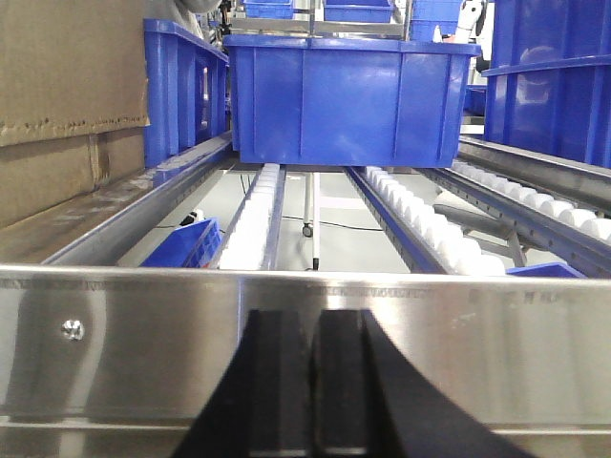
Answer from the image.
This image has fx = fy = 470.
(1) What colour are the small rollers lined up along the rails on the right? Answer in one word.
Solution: White
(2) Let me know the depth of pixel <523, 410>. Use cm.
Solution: Close to 21.4 cm.
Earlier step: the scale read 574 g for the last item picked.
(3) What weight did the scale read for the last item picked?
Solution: The scale read 574 g.
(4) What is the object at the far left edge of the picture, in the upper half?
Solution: It looks like a brown cardboard box.
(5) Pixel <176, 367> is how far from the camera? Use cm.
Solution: Depth: 20.7 cm.
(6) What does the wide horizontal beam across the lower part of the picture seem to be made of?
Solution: It seems to be made of shiny metal.
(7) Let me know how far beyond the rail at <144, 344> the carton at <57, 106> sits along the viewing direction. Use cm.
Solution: The gap is 14.7 cm.
